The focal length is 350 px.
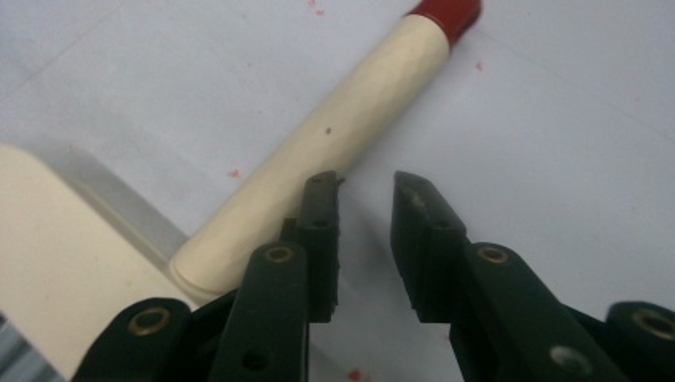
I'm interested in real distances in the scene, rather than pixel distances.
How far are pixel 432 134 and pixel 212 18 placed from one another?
4.03 inches

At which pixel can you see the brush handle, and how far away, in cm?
(335, 150), 11.3 cm

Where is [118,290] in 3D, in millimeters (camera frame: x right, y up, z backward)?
(-54, -25, -85)

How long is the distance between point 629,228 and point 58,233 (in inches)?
7.37

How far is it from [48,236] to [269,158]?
0.209 feet

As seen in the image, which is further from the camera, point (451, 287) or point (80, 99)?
point (80, 99)

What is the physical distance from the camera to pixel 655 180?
13.7 cm

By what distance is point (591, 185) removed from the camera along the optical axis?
0.134 m

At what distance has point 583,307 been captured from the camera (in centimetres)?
11.9

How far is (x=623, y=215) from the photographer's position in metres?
0.131

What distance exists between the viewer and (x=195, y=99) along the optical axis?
13.1 cm

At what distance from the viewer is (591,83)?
14.9cm

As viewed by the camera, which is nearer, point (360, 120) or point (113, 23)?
point (360, 120)

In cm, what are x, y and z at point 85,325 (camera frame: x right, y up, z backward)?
(-5.9, -3.2, -8.1)

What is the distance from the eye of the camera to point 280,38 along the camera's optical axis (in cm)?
14.3

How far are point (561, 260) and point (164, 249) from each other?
0.137 meters

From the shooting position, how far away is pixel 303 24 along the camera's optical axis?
14.6 cm

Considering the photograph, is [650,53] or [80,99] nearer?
[80,99]
